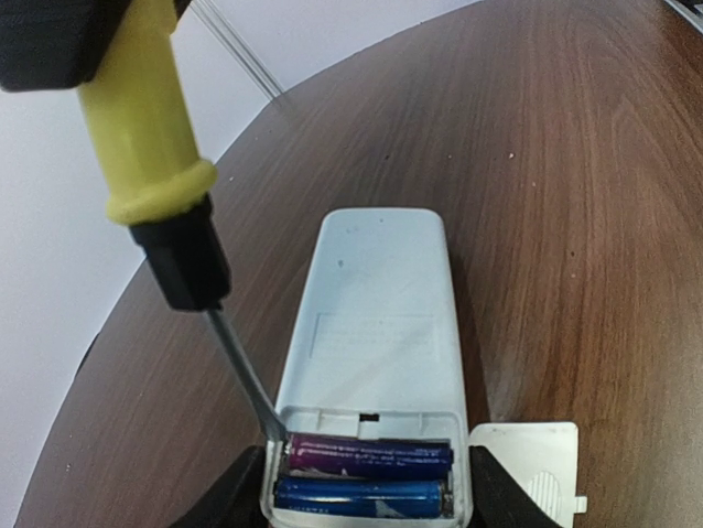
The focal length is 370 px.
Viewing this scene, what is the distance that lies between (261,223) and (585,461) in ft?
0.958

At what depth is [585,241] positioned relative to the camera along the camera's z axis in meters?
0.126

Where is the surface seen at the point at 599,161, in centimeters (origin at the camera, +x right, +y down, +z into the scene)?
(11.7, -5.0, 14.4)

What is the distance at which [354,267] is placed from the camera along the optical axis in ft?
0.441

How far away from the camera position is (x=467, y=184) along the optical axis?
189 millimetres

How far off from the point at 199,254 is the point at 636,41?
0.308 m

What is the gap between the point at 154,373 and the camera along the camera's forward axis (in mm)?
267

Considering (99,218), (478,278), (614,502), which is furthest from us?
(99,218)

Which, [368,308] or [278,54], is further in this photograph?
[278,54]

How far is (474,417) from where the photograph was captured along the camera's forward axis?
0.366 ft

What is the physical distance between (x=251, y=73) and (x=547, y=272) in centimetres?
82.4

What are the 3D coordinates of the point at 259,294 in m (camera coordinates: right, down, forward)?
(-0.062, 0.020, 0.242)

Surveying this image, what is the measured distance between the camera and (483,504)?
66 millimetres

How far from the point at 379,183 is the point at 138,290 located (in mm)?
386

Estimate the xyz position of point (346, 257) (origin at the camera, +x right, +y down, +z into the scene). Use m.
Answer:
(-0.002, -0.002, 0.139)

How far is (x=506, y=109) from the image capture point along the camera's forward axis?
0.705 ft

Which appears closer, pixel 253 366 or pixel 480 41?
pixel 253 366

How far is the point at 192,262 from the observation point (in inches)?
2.13

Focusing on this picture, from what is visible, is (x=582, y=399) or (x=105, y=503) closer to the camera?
(x=582, y=399)

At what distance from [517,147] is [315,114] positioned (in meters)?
0.326

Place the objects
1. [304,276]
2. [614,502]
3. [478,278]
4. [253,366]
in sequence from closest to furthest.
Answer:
[614,502], [478,278], [253,366], [304,276]

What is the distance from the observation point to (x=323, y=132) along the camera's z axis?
1.255ft

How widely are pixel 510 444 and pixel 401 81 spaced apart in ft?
1.187
